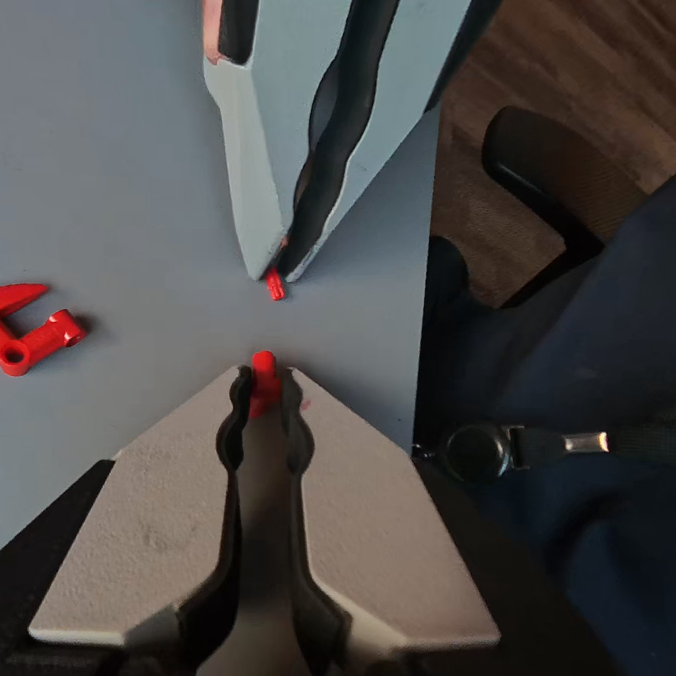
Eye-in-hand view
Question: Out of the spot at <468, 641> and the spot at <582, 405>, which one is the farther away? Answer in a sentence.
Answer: The spot at <582, 405> is further.

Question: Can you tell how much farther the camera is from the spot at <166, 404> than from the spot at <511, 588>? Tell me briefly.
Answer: By about 2.6 inches.

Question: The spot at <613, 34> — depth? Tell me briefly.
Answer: About 101.2 inches from the camera.

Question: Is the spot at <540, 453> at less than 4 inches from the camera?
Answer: nope

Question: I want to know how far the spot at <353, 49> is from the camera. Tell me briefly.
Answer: About 5.9 inches.

